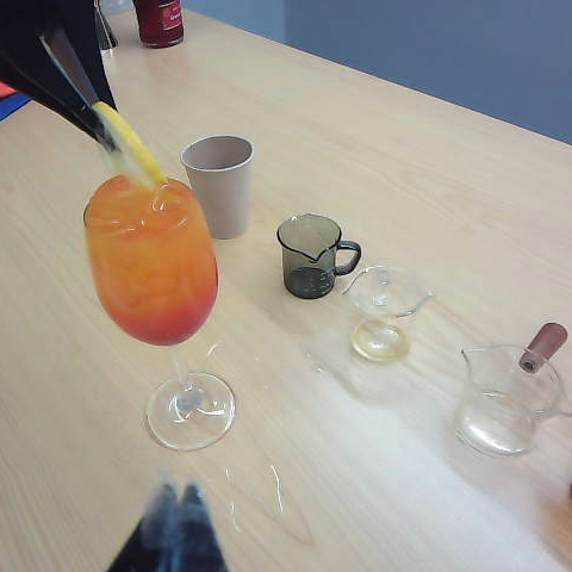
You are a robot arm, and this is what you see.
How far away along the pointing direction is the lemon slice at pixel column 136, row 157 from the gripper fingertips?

23.4 centimeters

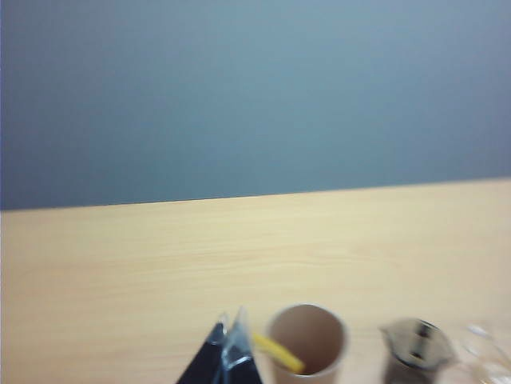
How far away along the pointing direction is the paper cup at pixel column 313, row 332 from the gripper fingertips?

18.1 centimeters

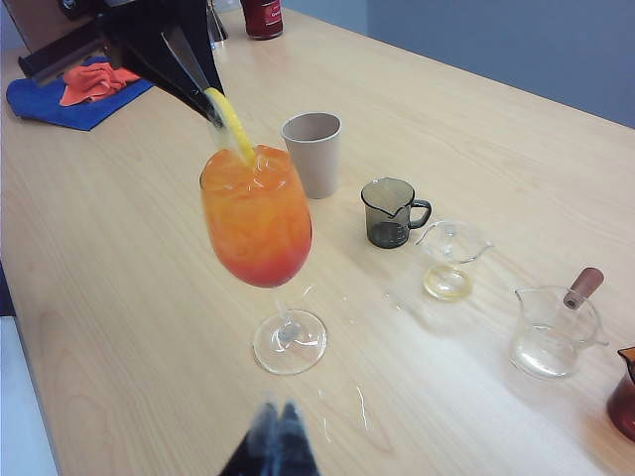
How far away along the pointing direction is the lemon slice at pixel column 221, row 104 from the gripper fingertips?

24.5 centimeters

